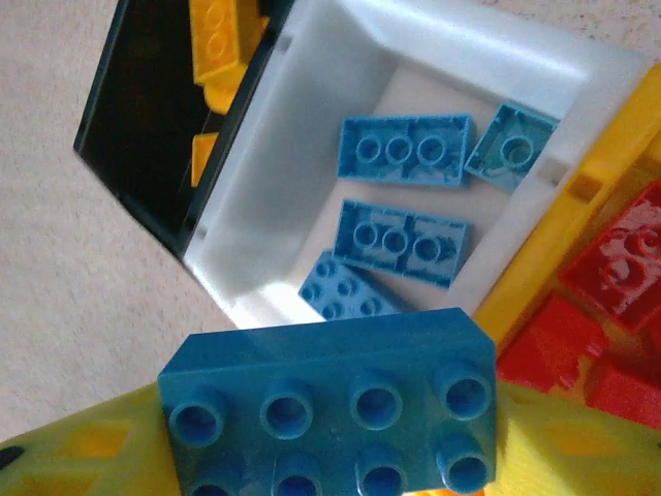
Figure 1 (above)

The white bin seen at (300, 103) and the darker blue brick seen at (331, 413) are 14 cm apart.
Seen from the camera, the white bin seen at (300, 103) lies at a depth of 18 cm.
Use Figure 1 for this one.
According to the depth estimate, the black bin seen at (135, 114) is 25 cm from the camera.
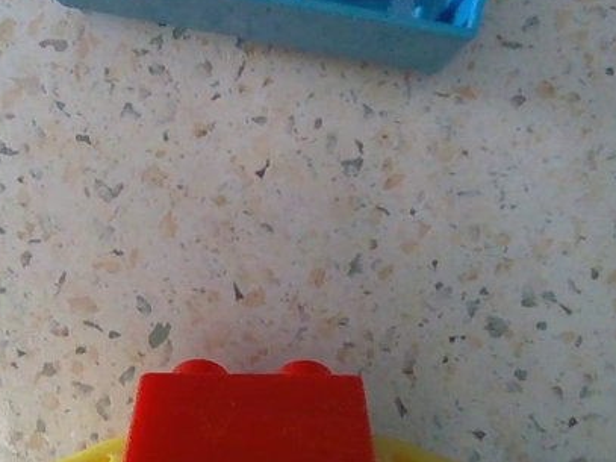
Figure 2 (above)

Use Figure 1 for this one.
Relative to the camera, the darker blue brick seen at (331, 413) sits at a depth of 8 cm.
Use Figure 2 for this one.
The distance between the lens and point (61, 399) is 10 cm.
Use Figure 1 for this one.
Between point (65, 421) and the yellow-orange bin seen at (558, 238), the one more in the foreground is point (65, 421).
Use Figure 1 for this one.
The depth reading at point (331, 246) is 24 cm.
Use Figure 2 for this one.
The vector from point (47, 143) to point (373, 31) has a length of 6 cm.
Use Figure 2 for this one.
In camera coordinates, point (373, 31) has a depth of 8 cm.
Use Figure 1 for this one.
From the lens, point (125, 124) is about 25 cm away.
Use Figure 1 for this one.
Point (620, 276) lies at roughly 15 cm from the camera.
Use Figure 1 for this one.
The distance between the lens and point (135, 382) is 34 cm.
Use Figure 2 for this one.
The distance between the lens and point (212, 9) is 9 cm.
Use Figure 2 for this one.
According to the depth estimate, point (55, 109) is 10 cm from the camera.
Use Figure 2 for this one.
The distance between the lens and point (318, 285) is 10 cm.
